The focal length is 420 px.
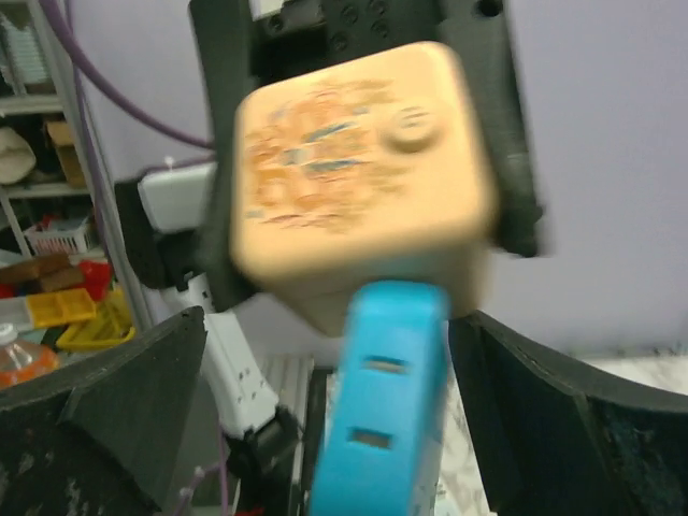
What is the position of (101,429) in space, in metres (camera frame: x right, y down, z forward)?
(-0.051, 0.035, 0.086)

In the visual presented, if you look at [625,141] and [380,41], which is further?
[625,141]

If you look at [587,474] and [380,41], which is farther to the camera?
[380,41]

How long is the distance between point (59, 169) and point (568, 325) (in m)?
2.336

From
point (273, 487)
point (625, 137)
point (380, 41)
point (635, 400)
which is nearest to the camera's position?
point (635, 400)

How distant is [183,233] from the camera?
0.442 metres

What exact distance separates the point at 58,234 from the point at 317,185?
2528 millimetres

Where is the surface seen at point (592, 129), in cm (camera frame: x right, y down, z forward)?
(38.7, -20.7, 65.8)

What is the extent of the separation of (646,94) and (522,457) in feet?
2.448

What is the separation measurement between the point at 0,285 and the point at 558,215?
2.445 meters

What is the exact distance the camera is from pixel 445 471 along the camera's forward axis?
60.4cm

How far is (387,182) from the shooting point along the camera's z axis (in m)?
0.087

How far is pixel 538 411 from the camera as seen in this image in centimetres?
8.3

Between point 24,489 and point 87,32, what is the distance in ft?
2.275

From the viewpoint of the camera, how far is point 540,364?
87 millimetres

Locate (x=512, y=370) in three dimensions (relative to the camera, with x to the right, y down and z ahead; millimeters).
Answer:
(37, 24, 94)

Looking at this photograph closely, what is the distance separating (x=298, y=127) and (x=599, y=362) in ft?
2.896

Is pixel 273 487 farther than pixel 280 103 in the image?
Yes

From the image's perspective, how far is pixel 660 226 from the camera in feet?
2.416

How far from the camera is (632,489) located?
0.061 metres

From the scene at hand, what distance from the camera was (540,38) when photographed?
0.597 meters

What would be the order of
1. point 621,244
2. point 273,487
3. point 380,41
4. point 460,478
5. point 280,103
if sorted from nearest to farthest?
point 280,103 → point 380,41 → point 273,487 → point 460,478 → point 621,244

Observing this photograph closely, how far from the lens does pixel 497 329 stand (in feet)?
0.361
